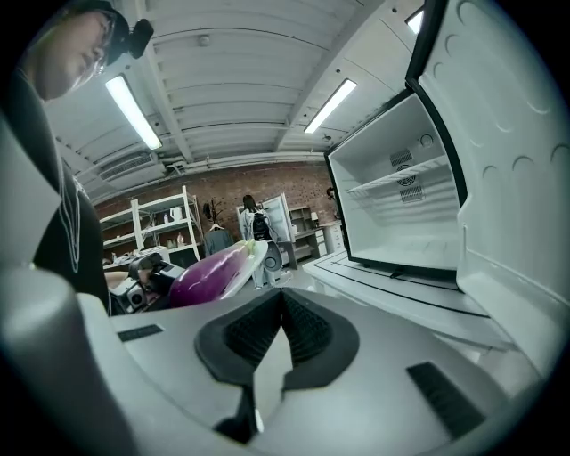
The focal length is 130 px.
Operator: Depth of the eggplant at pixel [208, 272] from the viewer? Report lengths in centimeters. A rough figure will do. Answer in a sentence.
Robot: Measured from the camera, the eggplant at pixel [208, 272] is 13 centimeters away.
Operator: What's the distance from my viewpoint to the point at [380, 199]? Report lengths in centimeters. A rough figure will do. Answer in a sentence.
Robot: Along the camera's viewing axis, the point at [380, 199] is 53 centimeters out.
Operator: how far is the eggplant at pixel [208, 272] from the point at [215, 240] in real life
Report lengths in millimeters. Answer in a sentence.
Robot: The real-world distance between the point at [215, 240] and the eggplant at pixel [208, 272] is approximately 2202 millimeters.
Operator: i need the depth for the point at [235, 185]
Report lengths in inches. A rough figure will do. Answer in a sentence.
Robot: The point at [235, 185] appears at a camera distance of 113 inches.
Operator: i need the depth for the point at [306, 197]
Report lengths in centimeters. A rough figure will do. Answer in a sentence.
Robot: In camera coordinates, the point at [306, 197] has a depth of 347 centimeters.
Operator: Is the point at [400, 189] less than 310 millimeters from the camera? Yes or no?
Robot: No.
